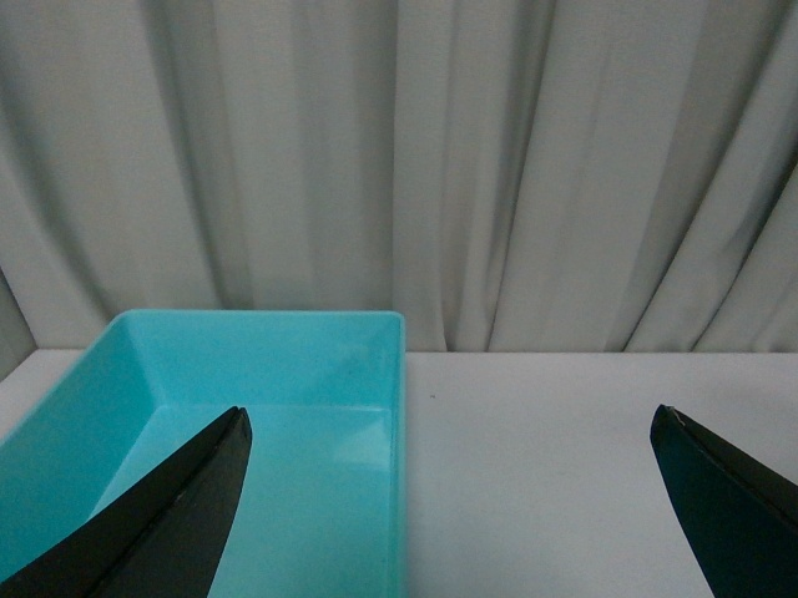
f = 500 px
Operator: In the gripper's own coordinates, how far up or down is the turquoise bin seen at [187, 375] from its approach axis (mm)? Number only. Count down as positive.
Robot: 211
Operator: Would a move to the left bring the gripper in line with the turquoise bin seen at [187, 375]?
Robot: Yes
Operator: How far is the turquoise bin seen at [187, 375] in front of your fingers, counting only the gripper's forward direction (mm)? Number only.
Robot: 282
